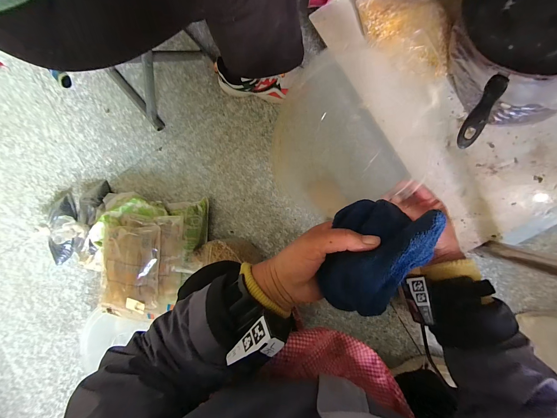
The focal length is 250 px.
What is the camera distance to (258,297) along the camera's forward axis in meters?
0.258

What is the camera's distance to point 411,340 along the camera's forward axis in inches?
25.94

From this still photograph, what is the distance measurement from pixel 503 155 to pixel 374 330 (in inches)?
20.06

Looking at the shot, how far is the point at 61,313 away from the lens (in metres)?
0.819

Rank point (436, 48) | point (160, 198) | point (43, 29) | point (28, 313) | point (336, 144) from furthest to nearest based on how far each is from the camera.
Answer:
1. point (28, 313)
2. point (160, 198)
3. point (336, 144)
4. point (436, 48)
5. point (43, 29)

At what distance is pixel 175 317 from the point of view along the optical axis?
28.5 centimetres

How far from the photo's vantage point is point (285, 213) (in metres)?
0.702

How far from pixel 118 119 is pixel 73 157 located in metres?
0.202

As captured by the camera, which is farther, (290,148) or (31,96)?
(31,96)

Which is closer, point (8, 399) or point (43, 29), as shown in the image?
point (43, 29)

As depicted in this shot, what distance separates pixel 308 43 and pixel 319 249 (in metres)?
0.658

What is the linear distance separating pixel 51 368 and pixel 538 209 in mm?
1452

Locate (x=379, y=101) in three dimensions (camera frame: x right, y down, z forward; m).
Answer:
(0.226, -0.241, 0.554)

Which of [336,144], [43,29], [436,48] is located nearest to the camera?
[43,29]

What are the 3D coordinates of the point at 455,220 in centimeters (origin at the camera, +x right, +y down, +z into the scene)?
(37.3, 2.3, 52.2)

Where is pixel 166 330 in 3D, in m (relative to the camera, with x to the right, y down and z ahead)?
(-0.127, 0.138, 0.280)

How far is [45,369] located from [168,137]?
0.899 m

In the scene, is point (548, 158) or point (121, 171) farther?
point (121, 171)

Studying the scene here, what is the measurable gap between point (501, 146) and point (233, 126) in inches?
24.86

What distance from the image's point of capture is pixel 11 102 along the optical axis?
80.8 centimetres

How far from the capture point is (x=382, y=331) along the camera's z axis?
0.668m

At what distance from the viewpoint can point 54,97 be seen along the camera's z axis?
2.594 feet

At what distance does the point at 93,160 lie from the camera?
79.4 cm
